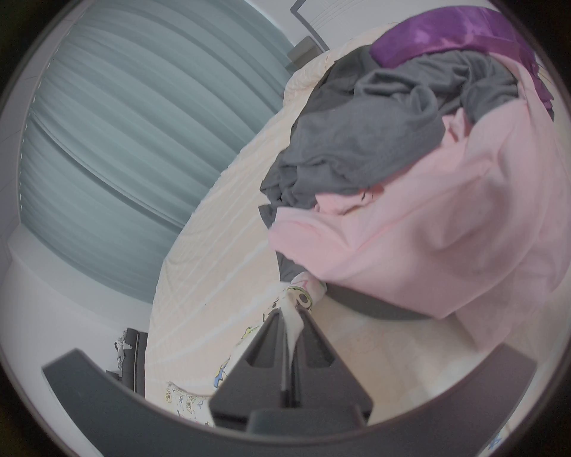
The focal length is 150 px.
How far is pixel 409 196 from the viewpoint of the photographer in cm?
6.7

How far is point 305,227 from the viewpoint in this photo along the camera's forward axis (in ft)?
0.442

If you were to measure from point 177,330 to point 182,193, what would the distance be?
44.03 inches

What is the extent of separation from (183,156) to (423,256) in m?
1.347

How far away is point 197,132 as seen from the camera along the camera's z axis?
0.902 metres

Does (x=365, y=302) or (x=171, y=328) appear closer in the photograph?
(x=365, y=302)

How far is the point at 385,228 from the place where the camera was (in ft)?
0.258

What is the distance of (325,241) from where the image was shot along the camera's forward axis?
4.68 inches

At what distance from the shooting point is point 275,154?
0.389m

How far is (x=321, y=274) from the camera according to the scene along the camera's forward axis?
0.373ft

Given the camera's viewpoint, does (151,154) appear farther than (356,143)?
Yes

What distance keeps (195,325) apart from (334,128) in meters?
0.413

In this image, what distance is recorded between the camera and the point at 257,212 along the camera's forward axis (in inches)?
11.82

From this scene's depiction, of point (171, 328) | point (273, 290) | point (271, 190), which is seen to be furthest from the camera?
point (171, 328)

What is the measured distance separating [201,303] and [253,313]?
0.191 metres

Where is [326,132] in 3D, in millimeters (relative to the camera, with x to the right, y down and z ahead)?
(38, -87, 124)

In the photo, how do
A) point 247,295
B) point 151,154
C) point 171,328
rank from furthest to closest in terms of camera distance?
1. point 151,154
2. point 171,328
3. point 247,295

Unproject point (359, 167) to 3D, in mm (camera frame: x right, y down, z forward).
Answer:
(52, -44, 98)

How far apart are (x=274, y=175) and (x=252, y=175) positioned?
239 millimetres

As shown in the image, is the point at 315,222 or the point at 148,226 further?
the point at 148,226

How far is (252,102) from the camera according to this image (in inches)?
35.56

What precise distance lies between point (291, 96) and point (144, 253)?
186.8 cm

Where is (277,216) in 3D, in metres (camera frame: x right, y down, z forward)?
(-0.008, -0.014, 0.169)
